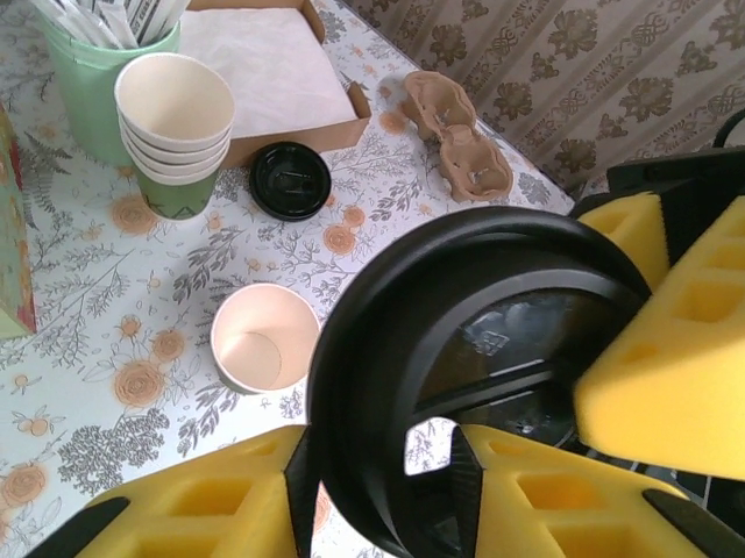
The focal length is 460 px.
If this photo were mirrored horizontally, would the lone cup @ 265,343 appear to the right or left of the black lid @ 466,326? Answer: right
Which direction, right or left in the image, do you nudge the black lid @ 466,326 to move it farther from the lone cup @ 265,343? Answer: right
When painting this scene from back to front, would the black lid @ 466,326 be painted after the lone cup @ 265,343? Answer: yes
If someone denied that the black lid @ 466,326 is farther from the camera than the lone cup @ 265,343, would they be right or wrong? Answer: right
